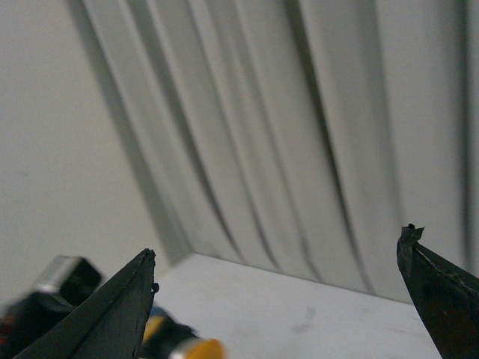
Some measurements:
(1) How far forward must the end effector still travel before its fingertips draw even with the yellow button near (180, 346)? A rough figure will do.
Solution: ~3 cm
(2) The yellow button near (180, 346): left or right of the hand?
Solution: left
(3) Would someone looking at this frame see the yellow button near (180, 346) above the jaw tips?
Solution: no
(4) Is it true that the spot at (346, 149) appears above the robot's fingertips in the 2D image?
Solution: yes
